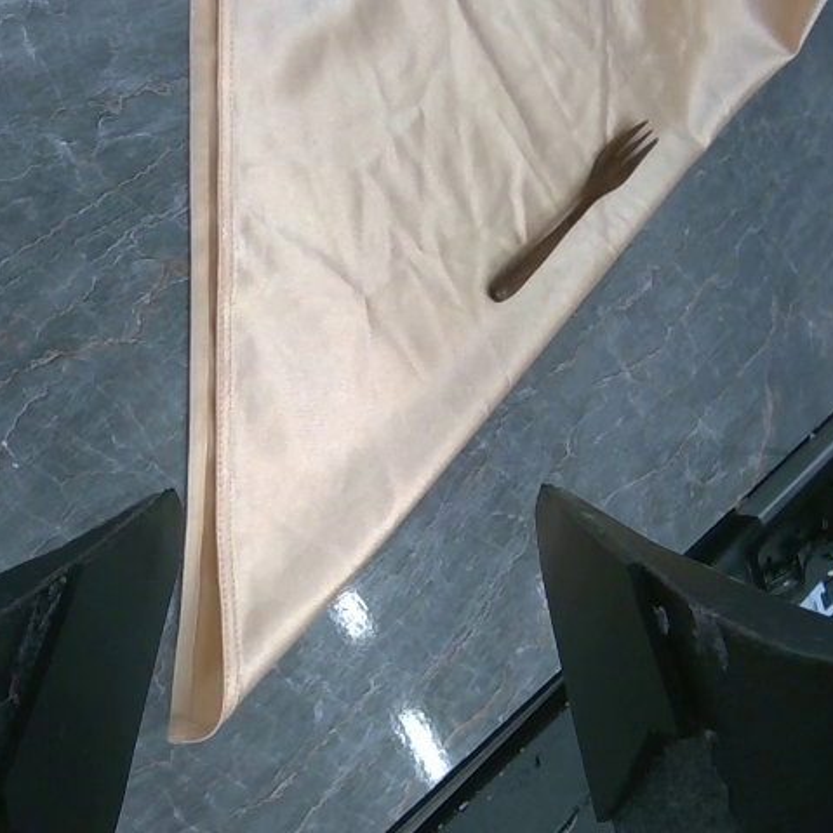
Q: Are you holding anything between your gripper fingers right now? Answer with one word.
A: No
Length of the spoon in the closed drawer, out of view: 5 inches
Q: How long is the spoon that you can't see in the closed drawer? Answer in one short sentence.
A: The spoon in the closed drawer is 5 inches long.
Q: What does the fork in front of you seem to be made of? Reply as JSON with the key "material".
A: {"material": "wood"}
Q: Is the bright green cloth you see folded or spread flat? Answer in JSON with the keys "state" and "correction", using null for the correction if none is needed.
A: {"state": "folded", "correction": "The cloth is beige or pale gold, not bright green."}
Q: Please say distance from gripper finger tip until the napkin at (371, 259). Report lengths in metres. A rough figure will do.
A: 0.22
